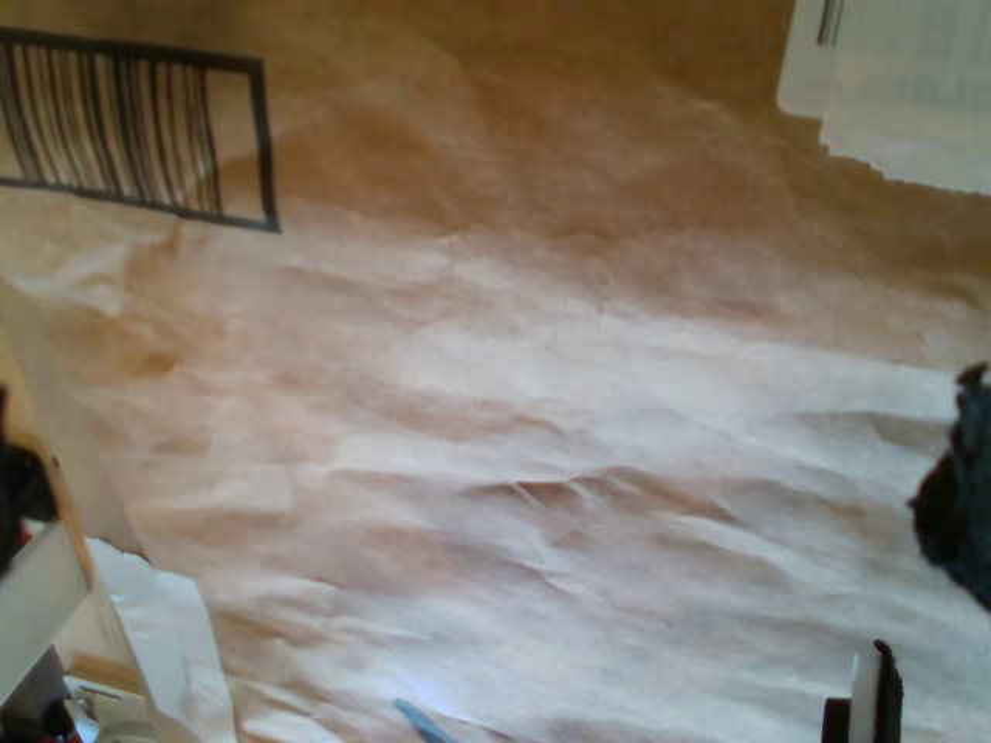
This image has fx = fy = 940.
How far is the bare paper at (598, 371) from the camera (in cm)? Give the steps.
Actual span ≈ 24.8 cm
Edge pixels: (54, 371), (956, 371)
Span in pixels = 956 - 54 = 902 px
Distance = focal length × actual span / span in pixels = 940 × 24.8 / 902 = 25.8 cm
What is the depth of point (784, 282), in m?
0.192
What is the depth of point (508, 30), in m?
0.172
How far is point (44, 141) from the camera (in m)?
0.213
